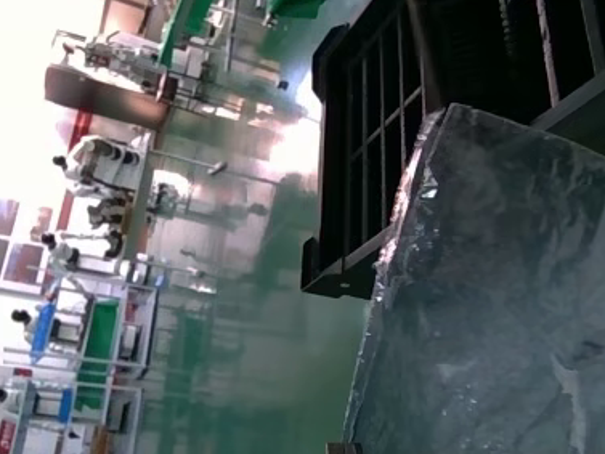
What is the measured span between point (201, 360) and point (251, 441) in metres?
1.543

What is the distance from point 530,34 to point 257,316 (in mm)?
3488

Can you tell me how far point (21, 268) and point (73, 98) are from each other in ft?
7.225

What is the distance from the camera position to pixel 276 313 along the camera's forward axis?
11.704ft

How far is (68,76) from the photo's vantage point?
303.47 inches

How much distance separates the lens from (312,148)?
3.603 m

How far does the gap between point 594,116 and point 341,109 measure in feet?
1.367

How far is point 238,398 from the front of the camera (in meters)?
3.849

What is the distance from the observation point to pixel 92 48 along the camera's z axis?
270.11 inches

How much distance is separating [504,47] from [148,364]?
6.975m

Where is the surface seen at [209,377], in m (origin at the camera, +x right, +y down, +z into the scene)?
(-0.674, 1.099, 4.595)

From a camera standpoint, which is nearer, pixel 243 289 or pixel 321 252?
pixel 321 252

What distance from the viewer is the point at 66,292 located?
7.204m

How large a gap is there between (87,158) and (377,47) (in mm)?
4564

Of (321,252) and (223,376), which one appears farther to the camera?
(223,376)

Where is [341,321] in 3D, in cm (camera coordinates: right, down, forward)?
(17.0, 41.4, 274.9)

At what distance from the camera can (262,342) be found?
3668mm

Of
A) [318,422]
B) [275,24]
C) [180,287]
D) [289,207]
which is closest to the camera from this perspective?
[318,422]

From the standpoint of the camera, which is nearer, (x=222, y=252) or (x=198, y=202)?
(x=222, y=252)

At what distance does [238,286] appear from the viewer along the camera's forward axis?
4411mm

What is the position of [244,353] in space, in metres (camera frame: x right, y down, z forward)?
(-0.358, 0.794, 3.950)

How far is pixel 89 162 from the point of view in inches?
193.32

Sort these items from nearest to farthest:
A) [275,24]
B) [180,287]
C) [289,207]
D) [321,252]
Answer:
[321,252] → [289,207] → [275,24] → [180,287]
